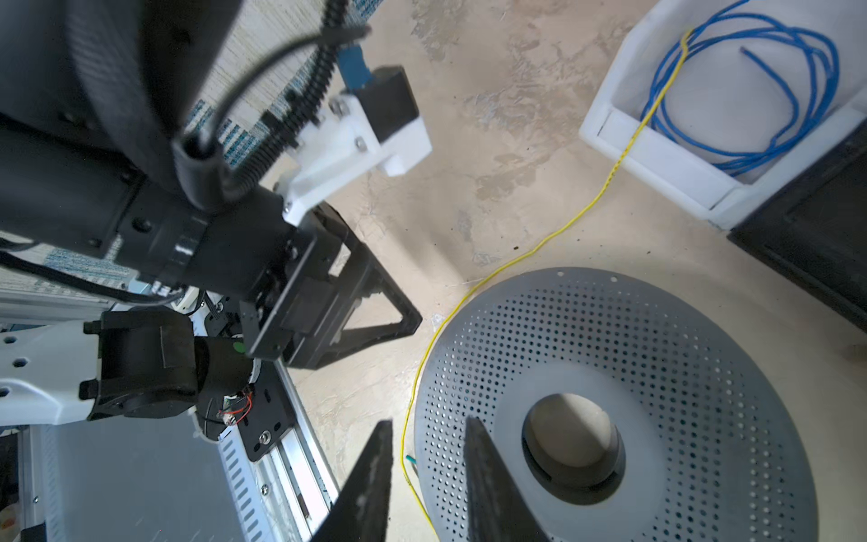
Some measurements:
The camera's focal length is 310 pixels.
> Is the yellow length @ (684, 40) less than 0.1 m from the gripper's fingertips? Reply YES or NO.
NO.
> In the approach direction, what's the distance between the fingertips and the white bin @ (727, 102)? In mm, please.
197 mm.
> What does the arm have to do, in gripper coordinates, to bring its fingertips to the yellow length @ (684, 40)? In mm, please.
192 mm right, 126 mm up, 208 mm forward.
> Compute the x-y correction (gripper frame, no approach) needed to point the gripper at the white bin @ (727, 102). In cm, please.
23.1 cm right, 8.8 cm up.
